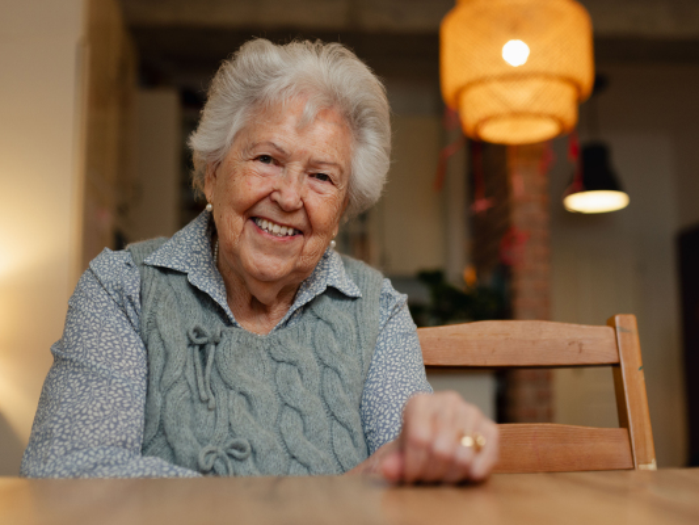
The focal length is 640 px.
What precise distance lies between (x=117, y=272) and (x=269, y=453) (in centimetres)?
38

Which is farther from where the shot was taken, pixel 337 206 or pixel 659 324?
pixel 659 324

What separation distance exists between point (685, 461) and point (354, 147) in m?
5.06

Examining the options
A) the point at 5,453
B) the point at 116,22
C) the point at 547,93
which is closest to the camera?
the point at 547,93

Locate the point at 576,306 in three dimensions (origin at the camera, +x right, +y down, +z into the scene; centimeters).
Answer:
(189, 37, 537)

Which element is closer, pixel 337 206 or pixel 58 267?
pixel 337 206

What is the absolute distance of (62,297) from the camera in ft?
8.80

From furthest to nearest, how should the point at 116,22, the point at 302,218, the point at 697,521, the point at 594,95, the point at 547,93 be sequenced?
the point at 594,95, the point at 116,22, the point at 547,93, the point at 302,218, the point at 697,521

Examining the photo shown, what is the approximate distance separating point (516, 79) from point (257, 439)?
164 centimetres

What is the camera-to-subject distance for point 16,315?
8.74 ft

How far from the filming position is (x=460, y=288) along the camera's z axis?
11.2ft

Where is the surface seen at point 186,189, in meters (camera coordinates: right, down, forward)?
(-1.28, -0.57, 5.01)

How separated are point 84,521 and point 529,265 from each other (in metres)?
3.53

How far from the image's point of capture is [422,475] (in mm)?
564

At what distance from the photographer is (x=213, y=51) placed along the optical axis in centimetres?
414

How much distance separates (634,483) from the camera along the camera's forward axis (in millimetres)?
582

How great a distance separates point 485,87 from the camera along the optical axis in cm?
223

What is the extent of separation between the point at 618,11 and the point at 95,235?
3166 mm

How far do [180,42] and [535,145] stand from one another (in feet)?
7.46

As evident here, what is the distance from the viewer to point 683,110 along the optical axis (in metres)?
5.15

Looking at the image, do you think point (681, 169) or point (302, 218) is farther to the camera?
point (681, 169)

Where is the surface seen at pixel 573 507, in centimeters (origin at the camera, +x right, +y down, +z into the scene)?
(17, 18, 48)

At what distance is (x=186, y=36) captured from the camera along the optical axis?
3835 millimetres
